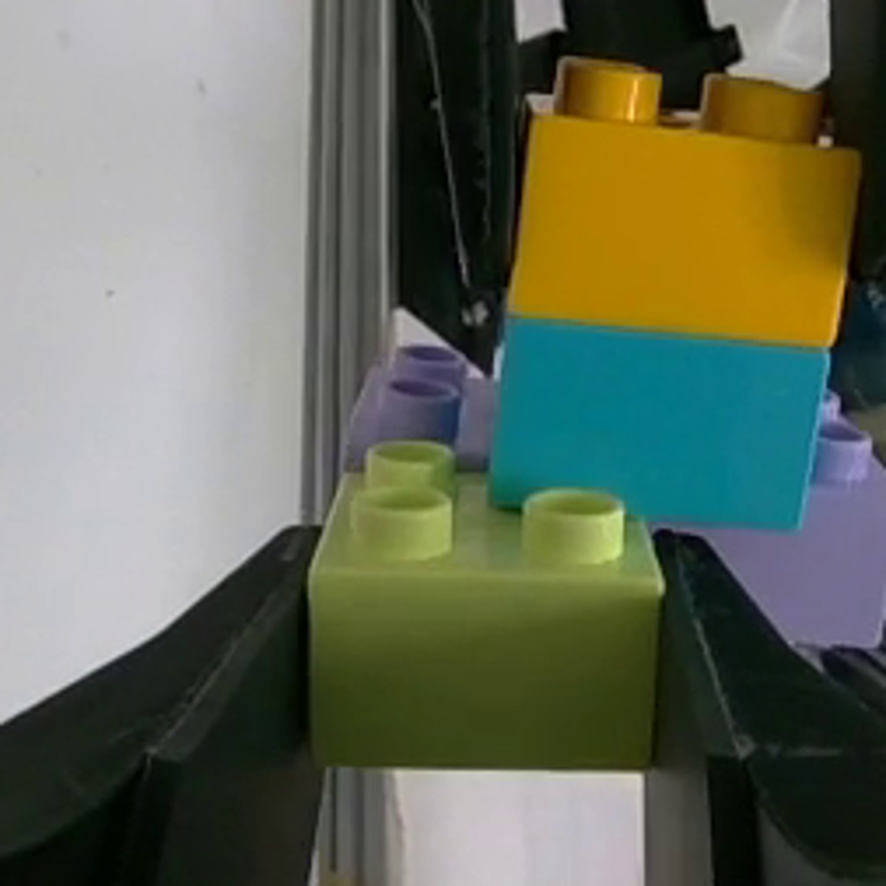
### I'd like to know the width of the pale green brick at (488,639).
3.1 centimetres.

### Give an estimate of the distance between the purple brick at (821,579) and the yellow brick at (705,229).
4.7 centimetres.

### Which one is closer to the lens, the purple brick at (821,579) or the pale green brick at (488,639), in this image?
The pale green brick.

